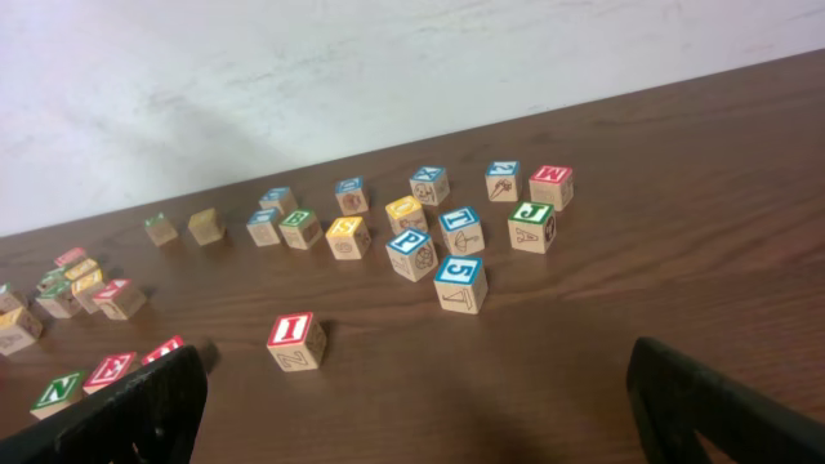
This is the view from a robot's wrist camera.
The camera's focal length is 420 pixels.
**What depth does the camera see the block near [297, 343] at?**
around 0.292 meters

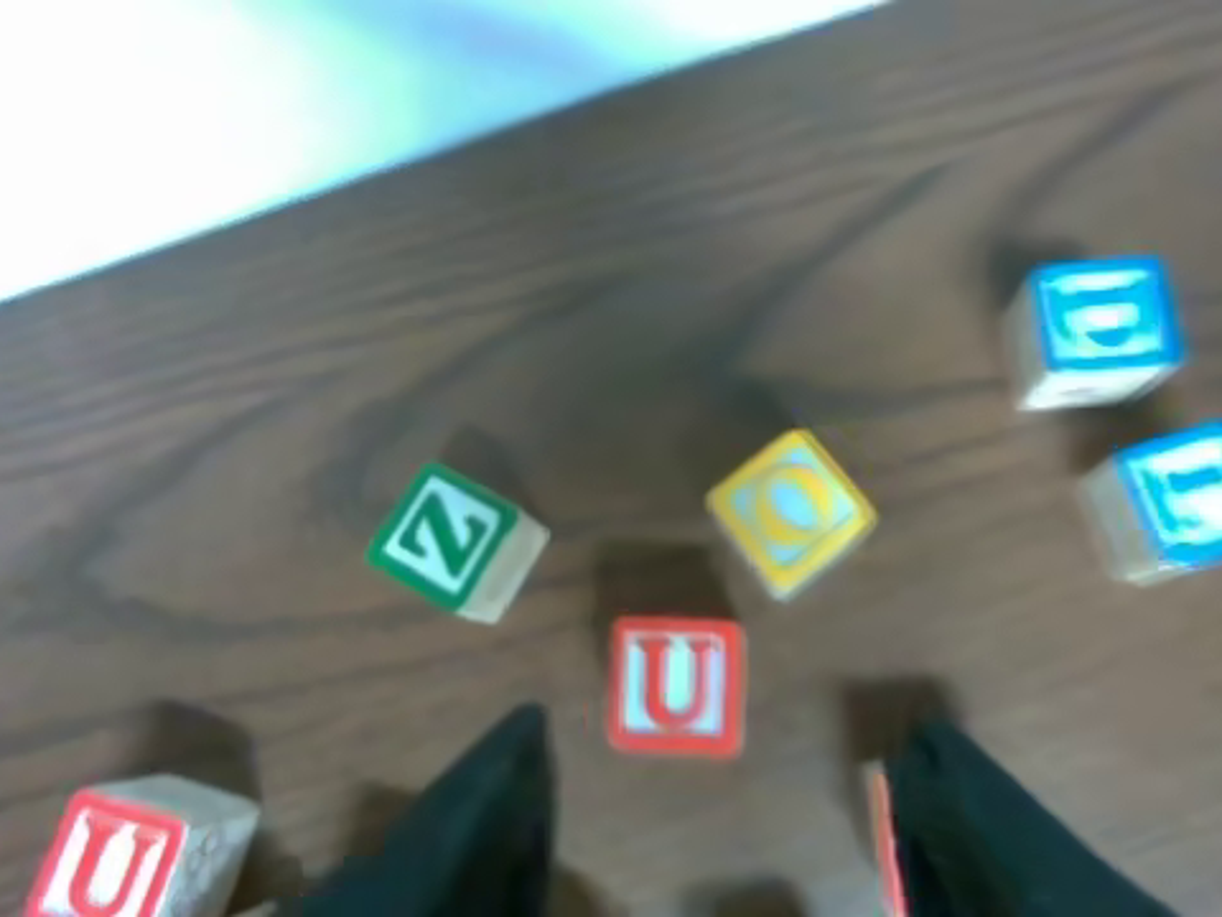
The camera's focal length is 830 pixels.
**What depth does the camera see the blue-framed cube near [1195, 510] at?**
around 0.194 meters

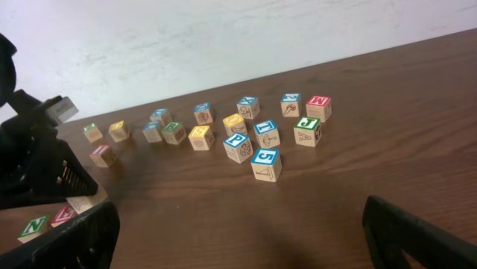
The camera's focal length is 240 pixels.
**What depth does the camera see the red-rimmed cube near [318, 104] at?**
around 0.376 meters

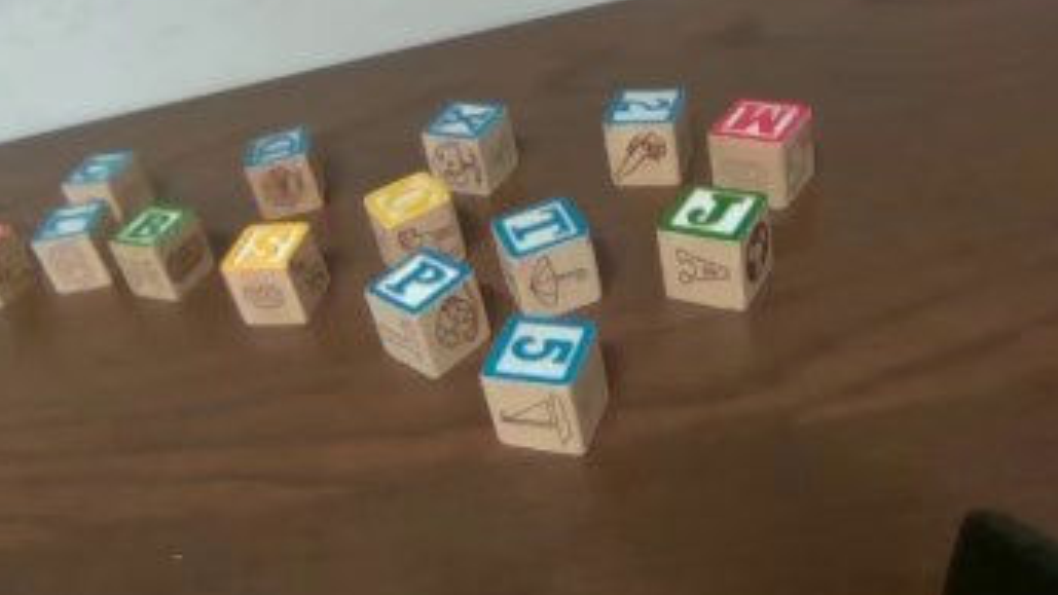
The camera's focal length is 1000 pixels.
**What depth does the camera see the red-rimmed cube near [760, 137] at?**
around 0.376 meters

